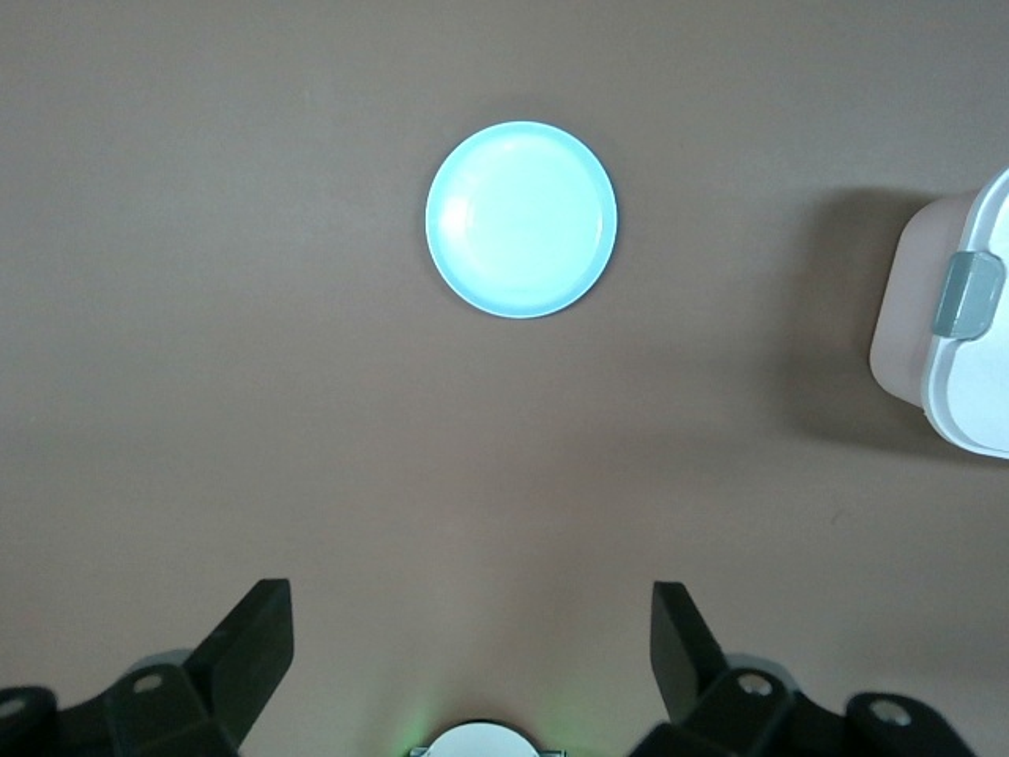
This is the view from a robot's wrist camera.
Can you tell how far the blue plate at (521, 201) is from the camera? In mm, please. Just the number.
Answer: 596
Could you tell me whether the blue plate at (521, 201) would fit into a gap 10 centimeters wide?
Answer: nope
